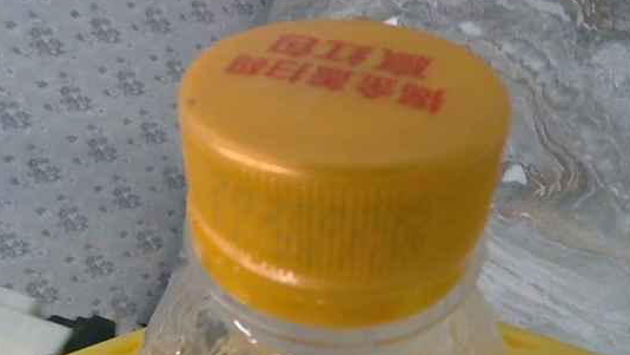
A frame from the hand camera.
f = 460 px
Query: Reading the image line by line, starting at the top like a page of text, which of the bottle at column 323, row 322 or the orange cap at column 344, row 142 comes later?
A: the bottle B: the orange cap
Result: A: the bottle
Query: Would the bottle at column 323, row 322 have a bigger row number than the orange cap at column 344, row 142 in an image array where row 0 is the top?
A: yes B: no
Result: A: yes
